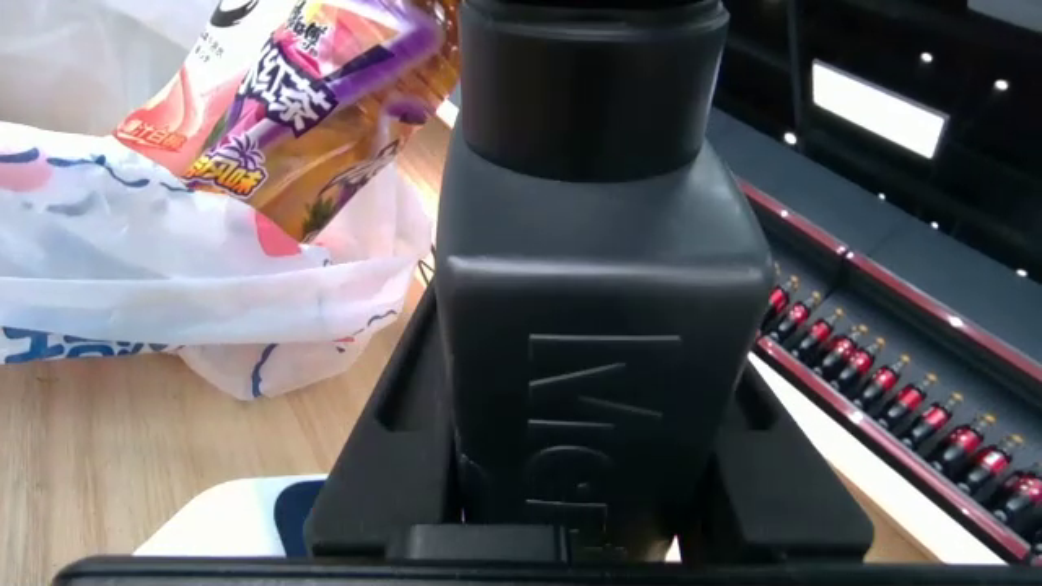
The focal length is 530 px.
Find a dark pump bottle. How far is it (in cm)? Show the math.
Location: (603, 279)
Edges: (435, 279), (770, 279)
Size in the image = 770 - 435 = 335 px
True size ~ 3.4 cm
Depth = focal length * true size / size in the image = 530 * 3.4 / 335 = 5.4 cm
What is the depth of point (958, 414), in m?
1.676
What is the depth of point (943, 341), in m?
1.771
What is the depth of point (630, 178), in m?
0.062
